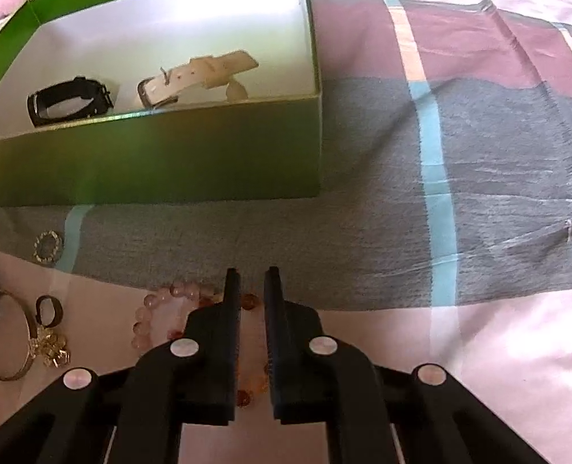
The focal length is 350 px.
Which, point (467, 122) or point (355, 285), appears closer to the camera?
point (355, 285)

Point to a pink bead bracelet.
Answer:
[167,303]

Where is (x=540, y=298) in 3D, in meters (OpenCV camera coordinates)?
(0.130, 0.038, 0.143)

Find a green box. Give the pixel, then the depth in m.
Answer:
[144,166], 0.154 m

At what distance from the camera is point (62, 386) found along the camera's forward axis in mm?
62

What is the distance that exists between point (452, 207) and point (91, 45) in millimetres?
337

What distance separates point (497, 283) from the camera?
15.1 centimetres

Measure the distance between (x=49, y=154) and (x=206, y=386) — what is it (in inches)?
5.53

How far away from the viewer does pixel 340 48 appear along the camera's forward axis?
23.2 cm

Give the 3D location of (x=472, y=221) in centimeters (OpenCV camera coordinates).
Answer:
(9.8, -0.3, 16.7)

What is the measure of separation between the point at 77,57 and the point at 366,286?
32.2 cm

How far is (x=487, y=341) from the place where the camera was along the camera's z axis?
140mm

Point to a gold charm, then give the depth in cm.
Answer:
[50,345], 15.2 cm

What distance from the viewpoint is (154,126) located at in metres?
0.129

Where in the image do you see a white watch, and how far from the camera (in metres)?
[196, 75], 0.152 metres

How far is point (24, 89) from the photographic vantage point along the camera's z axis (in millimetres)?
242

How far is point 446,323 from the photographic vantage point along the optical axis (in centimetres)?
14.7

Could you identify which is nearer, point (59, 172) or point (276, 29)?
point (59, 172)

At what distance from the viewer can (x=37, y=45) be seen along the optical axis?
0.248m

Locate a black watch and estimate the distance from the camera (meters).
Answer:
(67, 103), 0.235 meters

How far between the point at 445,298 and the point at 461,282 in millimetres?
12

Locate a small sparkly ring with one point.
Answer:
[48,246]

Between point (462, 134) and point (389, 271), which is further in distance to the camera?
point (462, 134)
